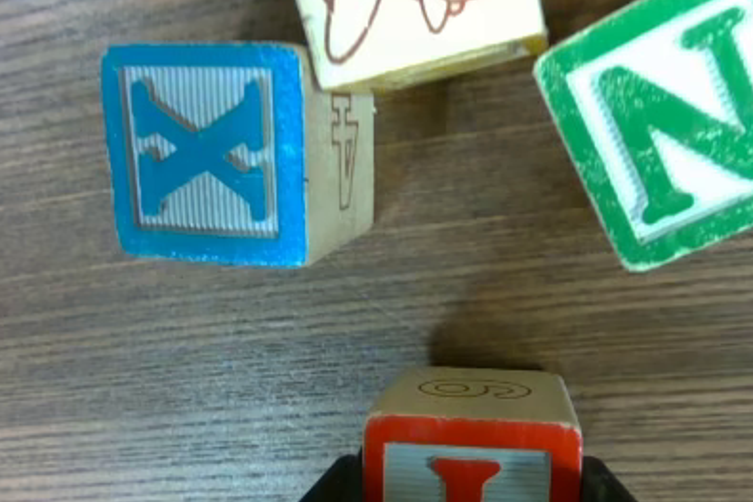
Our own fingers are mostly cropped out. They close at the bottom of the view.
Input: What is the two-direction offset between the gripper axis and the red-faced cube? No need to be exact. Answer in a sentence.
Output: The lateral and vertical move bringing the gripper in line with the red-faced cube is 1 millimetre to the right and 15 millimetres up.
Input: distance camera the red-faced cube
No need to be exact. Answer in a sentence.
Output: The distance from the camera to the red-faced cube comes out to 83 millimetres.
